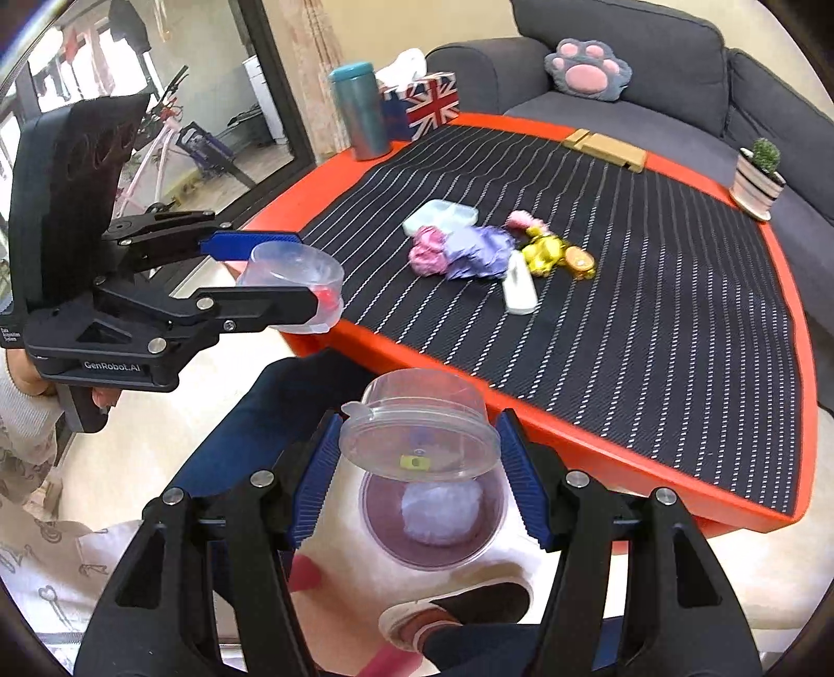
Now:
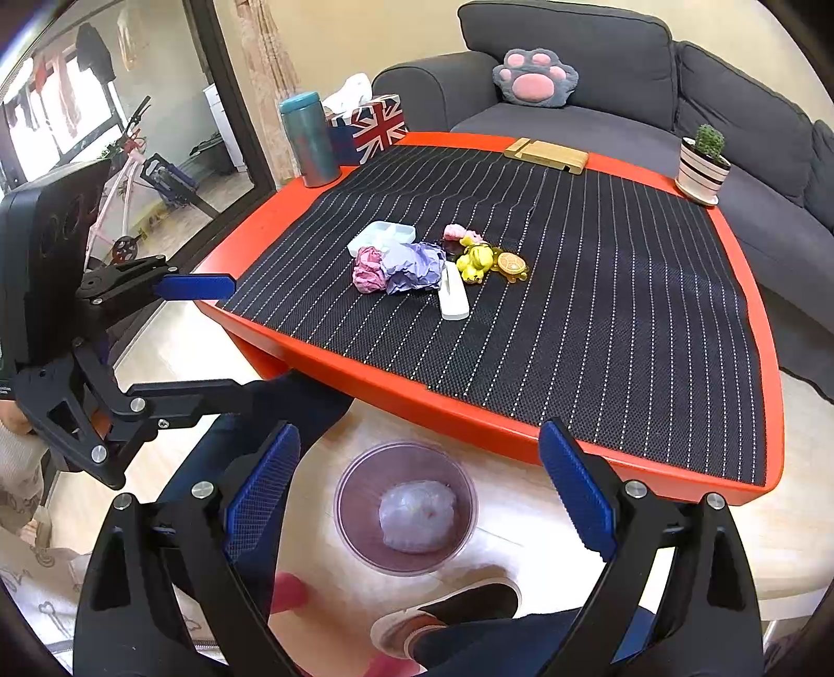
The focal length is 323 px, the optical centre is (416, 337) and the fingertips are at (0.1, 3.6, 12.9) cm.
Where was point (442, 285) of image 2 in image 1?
[509, 275]
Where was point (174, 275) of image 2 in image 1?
[218, 232]
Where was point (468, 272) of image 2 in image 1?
[535, 263]
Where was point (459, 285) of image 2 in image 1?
[527, 276]
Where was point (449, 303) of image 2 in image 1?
[516, 295]
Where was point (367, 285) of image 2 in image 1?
[427, 267]
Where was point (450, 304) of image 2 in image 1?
[516, 296]
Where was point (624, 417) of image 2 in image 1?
[681, 435]
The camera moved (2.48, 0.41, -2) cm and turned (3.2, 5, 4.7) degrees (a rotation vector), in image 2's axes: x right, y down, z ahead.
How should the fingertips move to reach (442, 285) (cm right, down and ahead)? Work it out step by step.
Same point in image 1: (509, 275)
Lens distortion: too large to triangulate
Estimated depth ≈ 26.8 cm
Right of the camera = (x − centre x) × depth / focal length = (442 − 416) × 26.8 / 323 = 2.2 cm
Down from the camera = (y − centre y) × depth / focal length = (285 − 337) × 26.8 / 323 = -4.3 cm
Offset = (right, down, depth) − fingertips = (2.2, -4.3, 26.8) − (0.1, 3.6, 12.9) = (2.1, -7.9, 13.9) cm
Between the fingers? no
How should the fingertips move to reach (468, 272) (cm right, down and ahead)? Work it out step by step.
Same point in image 1: (535, 263)
Lens distortion: too large to triangulate
Estimated depth ≈ 27.1 cm
Right of the camera ≈ 4.5 cm
Down from the camera ≈ -5.7 cm
Offset = (right, down, depth) − fingertips = (4.5, -5.7, 27.1) − (0.1, 3.6, 12.9) = (4.4, -9.3, 14.2) cm
Between the fingers? no
